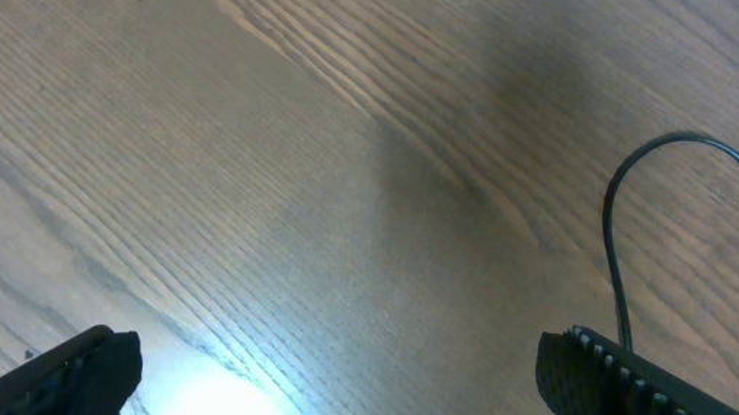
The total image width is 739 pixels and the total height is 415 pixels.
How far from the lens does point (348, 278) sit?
0.311 meters

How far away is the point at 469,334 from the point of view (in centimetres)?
30.9

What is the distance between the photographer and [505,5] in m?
0.345

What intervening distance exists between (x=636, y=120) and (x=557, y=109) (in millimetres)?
54

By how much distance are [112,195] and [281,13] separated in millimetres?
176

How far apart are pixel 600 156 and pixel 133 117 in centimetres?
32.5

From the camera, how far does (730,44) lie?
34.6cm

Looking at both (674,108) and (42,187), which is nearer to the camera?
(42,187)

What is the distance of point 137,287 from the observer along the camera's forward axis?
304mm

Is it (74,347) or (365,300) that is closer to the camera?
(74,347)

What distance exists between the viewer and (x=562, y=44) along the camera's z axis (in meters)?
0.342

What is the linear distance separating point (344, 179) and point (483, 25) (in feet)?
0.500

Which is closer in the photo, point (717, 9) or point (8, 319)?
point (8, 319)

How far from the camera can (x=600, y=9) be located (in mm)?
347

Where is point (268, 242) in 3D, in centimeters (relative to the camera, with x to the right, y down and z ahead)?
(-6.8, 2.3, 31.2)

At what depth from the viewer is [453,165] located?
0.325 metres

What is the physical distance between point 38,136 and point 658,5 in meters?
0.456

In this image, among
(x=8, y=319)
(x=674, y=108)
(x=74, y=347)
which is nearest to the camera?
(x=74, y=347)

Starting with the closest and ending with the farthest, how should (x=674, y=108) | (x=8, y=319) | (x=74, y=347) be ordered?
(x=74, y=347) < (x=8, y=319) < (x=674, y=108)

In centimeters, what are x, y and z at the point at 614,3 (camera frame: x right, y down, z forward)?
(17.9, -14.9, 34.8)

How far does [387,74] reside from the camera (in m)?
0.333

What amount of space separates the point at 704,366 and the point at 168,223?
1.174 ft

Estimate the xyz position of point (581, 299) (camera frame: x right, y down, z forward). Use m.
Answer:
(0.136, 0.059, 0.315)
